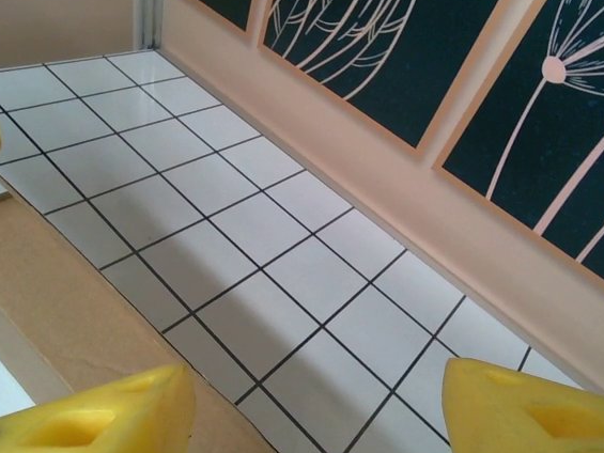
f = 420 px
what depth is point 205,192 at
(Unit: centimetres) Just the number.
56.8

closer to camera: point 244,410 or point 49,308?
point 49,308

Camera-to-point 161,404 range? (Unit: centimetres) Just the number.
7.6

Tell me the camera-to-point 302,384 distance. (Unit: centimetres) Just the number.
41.6

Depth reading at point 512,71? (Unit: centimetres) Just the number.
46.3

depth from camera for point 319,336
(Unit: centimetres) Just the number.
46.0

